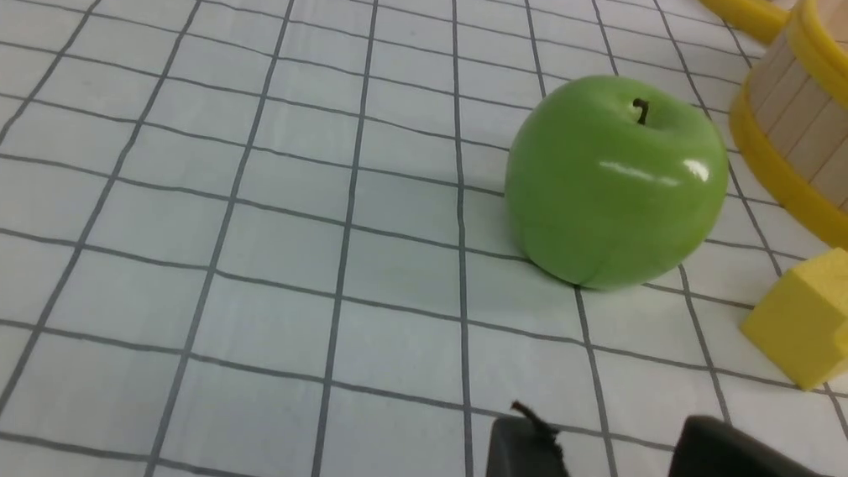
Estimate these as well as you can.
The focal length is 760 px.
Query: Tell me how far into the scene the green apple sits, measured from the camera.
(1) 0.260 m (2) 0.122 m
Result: (1)
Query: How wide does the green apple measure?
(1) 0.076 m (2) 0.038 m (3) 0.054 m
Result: (1)
